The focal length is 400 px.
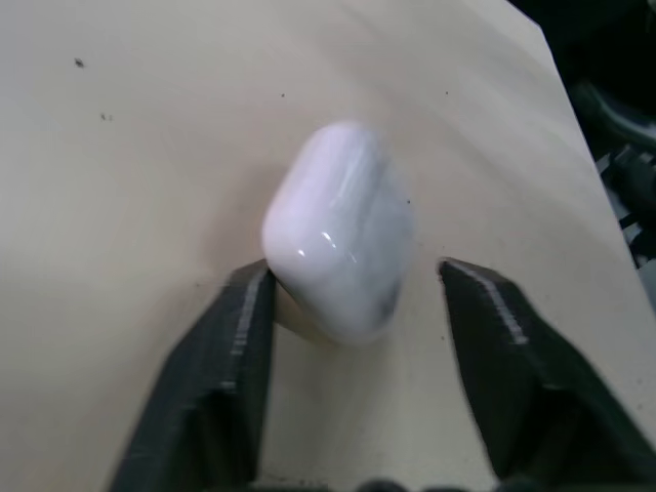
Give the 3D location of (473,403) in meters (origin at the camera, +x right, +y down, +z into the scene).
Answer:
(0.031, 0.034, 0.087)

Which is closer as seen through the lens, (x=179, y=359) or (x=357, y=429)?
(x=179, y=359)

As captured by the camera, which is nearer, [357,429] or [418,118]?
[357,429]

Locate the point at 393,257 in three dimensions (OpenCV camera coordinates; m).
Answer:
(0.017, 0.003, 0.106)

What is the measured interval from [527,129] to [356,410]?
0.225 meters

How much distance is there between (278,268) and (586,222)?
0.200 m

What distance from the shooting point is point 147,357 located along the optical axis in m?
0.079

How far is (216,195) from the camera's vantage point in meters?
0.107

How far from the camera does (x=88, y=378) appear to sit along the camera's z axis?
0.073 m

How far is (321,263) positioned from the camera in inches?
3.47

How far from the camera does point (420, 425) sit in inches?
3.96

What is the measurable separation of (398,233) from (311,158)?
31mm

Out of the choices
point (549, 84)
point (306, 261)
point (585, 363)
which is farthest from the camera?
point (549, 84)

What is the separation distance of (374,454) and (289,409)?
2.3 cm

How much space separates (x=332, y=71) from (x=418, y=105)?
0.158 ft

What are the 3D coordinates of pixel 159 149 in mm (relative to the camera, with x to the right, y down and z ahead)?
(-46, -26, 109)

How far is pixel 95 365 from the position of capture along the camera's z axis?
2.94 inches

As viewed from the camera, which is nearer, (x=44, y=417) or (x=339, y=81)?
(x=44, y=417)

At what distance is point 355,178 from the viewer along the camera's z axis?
0.325ft

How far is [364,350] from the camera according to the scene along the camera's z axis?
103mm

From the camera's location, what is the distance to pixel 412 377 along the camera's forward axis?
0.346 feet

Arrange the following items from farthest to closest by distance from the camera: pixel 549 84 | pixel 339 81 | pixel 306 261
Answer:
pixel 549 84, pixel 339 81, pixel 306 261

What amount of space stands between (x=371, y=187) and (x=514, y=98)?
0.220 m
